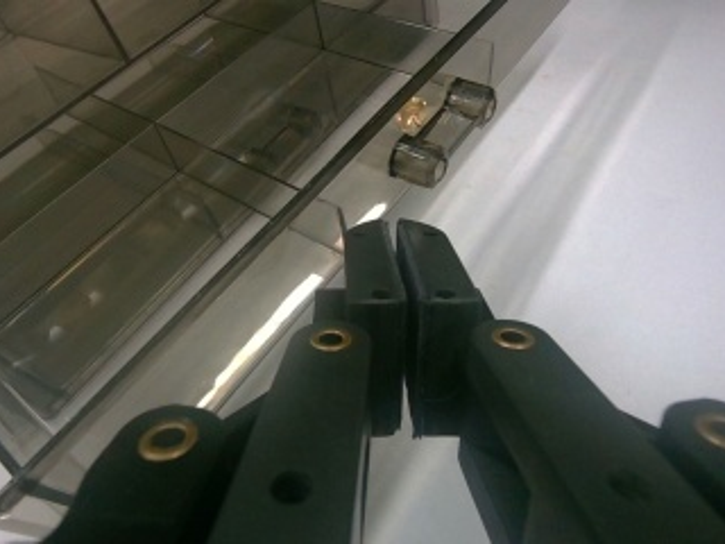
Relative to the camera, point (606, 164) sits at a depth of 17cm.
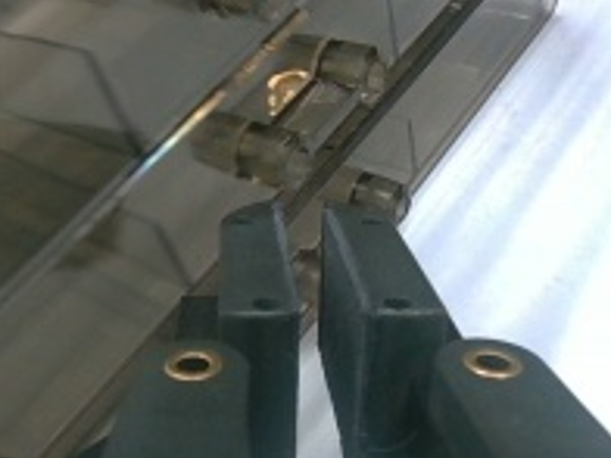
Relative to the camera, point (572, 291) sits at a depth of 15cm.
